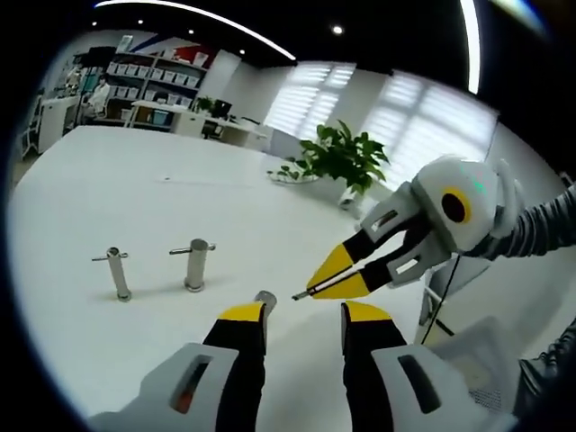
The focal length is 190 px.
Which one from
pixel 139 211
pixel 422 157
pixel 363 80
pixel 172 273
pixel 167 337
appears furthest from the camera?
pixel 363 80

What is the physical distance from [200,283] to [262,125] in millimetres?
3880

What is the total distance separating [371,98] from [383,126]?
54.9 cm

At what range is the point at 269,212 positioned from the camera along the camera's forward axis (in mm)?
471

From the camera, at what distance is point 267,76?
13.136 feet

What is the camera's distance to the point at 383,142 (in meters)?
2.263

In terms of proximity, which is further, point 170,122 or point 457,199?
point 170,122

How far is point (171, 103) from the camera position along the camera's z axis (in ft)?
10.116

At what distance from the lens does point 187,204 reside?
0.327 meters

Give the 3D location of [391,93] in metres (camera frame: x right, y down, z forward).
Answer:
(1.339, -1.874, 2.123)

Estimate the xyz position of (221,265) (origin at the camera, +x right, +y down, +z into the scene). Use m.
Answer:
(-0.110, 0.064, 0.248)

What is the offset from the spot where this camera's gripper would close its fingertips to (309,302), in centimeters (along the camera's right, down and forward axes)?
(1.0, 6.3, 14.8)

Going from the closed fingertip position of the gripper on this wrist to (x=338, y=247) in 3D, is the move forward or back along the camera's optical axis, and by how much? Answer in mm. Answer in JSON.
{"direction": "forward", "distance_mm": 38}

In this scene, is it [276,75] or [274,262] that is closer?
[274,262]

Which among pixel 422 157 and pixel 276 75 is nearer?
pixel 422 157

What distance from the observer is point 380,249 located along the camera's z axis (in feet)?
2.021

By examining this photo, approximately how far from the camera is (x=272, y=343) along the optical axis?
0.179 m

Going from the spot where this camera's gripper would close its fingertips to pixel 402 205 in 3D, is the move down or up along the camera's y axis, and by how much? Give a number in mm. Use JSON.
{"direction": "up", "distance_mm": 71}

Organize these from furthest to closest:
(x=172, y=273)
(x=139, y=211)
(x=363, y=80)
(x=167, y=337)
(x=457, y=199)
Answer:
(x=363, y=80) → (x=139, y=211) → (x=172, y=273) → (x=167, y=337) → (x=457, y=199)

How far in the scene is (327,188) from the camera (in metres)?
0.844

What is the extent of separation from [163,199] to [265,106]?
4534mm

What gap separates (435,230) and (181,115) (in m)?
2.892

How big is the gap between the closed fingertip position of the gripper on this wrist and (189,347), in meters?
0.080

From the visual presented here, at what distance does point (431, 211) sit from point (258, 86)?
18.249 ft

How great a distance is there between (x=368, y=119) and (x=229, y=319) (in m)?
2.934

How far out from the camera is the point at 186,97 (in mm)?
3308

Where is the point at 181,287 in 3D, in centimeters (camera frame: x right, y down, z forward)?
(-13.9, 7.9, 18.2)
